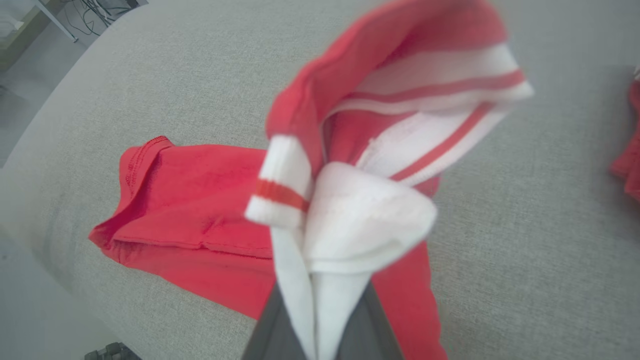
1. Hey, which is nearer the camera, the spot at pixel (251, 41) or the spot at pixel (504, 333)?
spot at pixel (504, 333)
2. Hey, which is nearer the camera, the spot at pixel (215, 45) or the spot at pixel (582, 41)?
spot at pixel (582, 41)
3. Hey, which is nearer the camera, the spot at pixel (576, 229) or the spot at pixel (515, 116)?
spot at pixel (576, 229)
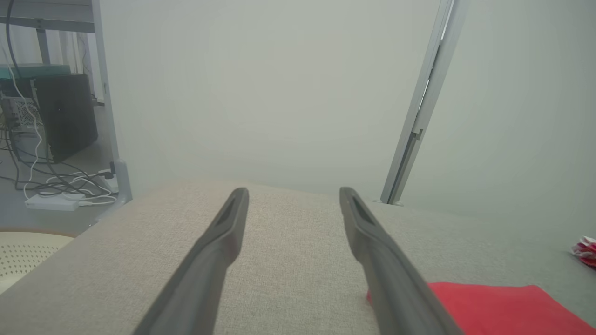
4. Hey, which is nearer the camera, the spot at pixel (120, 103) or the spot at pixel (189, 209)?
spot at pixel (189, 209)
5. Hey, which is nearer the camera, the spot at pixel (537, 154) or the spot at pixel (531, 260)?
spot at pixel (531, 260)
6. Hey, which is nearer the camera, the spot at pixel (488, 175) or the spot at pixel (280, 232)?
spot at pixel (280, 232)
